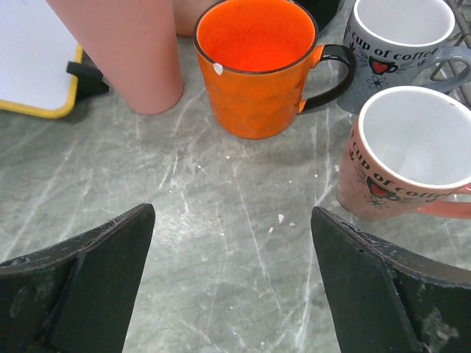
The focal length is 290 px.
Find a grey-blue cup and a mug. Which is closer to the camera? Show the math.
Grey-blue cup: pixel (388, 43), depth ≈ 19.3 cm
Mug: pixel (257, 51), depth ≈ 25.8 cm
Compare the depths: 19.3 < 25.8
Answer: grey-blue cup
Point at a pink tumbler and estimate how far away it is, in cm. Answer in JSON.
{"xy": [128, 37], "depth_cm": 19.7}
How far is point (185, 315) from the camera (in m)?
0.203
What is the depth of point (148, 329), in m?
0.201
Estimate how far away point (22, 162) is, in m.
0.268
